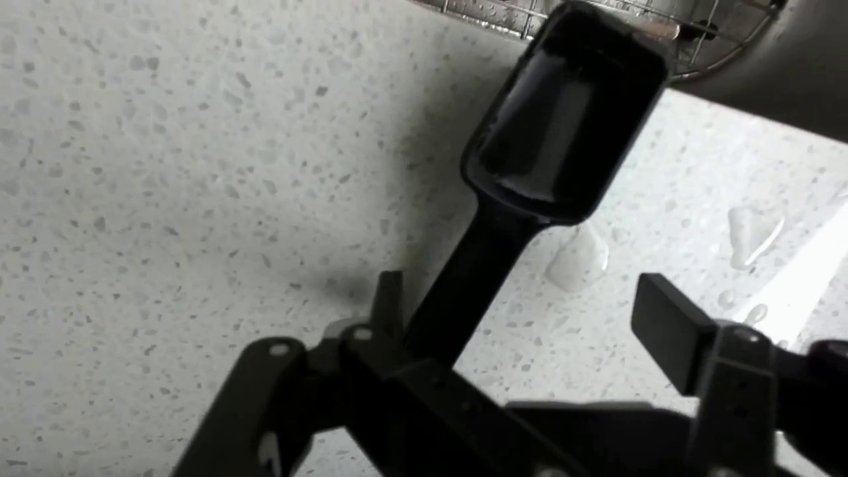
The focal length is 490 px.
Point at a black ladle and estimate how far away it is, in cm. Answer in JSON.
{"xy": [566, 132], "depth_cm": 13.3}
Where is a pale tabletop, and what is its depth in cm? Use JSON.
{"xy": [165, 199], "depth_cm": 14.8}
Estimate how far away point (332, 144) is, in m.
0.149
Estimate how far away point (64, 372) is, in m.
0.164
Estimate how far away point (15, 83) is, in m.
0.131
